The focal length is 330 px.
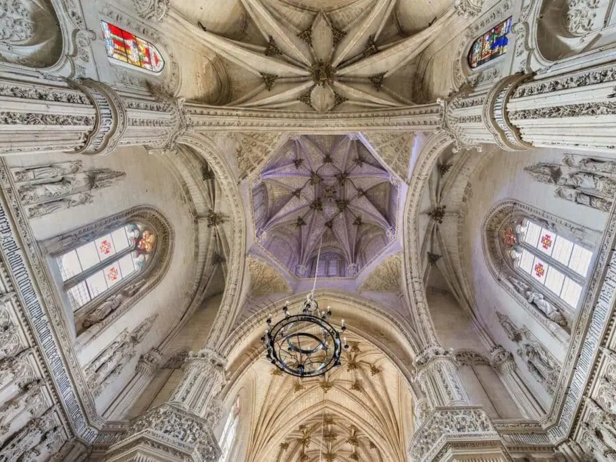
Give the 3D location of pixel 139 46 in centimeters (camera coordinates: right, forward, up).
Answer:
(-441, 884, 483)

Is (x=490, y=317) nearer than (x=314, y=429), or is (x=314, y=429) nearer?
(x=490, y=317)

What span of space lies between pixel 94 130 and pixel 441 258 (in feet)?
41.9

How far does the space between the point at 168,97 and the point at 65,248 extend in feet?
15.2

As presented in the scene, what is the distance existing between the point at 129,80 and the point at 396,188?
11108 mm

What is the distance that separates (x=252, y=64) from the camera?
1174 cm

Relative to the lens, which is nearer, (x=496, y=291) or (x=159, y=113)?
(x=159, y=113)

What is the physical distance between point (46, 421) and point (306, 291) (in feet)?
28.7

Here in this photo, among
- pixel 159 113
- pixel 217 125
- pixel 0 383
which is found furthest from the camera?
pixel 217 125

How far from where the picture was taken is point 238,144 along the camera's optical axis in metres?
12.7

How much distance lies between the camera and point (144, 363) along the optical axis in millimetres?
10802

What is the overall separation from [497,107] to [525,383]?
7.94m

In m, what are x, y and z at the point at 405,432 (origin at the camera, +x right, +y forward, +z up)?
(4.45, 15.06, -9.18)

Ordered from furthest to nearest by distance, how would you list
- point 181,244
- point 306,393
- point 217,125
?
point 306,393
point 181,244
point 217,125

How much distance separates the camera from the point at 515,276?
1071 cm

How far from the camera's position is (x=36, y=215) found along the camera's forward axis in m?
7.62

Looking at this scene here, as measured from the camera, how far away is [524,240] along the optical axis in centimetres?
1052

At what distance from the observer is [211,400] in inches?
371

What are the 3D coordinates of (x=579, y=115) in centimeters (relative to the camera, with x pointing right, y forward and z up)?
(387, 466, 164)

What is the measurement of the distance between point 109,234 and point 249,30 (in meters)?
8.31

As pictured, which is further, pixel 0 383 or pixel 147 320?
pixel 147 320

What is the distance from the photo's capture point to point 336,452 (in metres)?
19.8

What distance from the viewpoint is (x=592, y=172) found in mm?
7423
